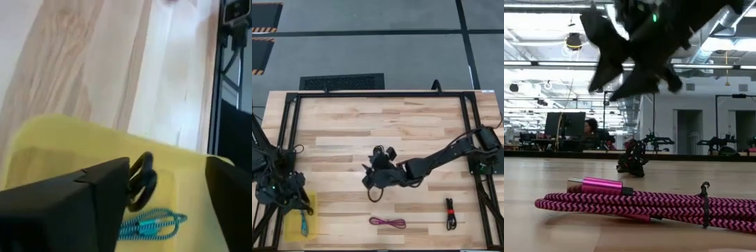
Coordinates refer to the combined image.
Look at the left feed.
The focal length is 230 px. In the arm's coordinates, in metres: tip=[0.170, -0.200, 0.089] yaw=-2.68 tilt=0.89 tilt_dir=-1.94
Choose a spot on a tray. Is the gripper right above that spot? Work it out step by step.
Tray: at (54, 151)
Spot straight below the gripper: (75, 170)
Gap right in the picture: about -0.018 m
Gap up in the picture: about 0.015 m
Picture right, in the arm's axes = (cos(yaw), sin(yaw)) = (cos(-2.68), sin(-2.68)) = (-0.895, -0.445)
Picture up, in the arm's axes = (-sin(yaw), cos(yaw)) = (0.445, -0.895)
Move = gap right * picture right + gap up * picture up = -0.018 * (-0.895, -0.445) + 0.015 * (0.445, -0.895) = (0.023, -0.005) m
New position = tip + move = (0.170, -0.200) + (0.023, -0.005) = (0.193, -0.205) m
Distance to move = sqrt(0.023^2 + (-0.005)^2) = 0.024 m
Lined up (within 0.02 m)? 0.024 >= 0.02, so no
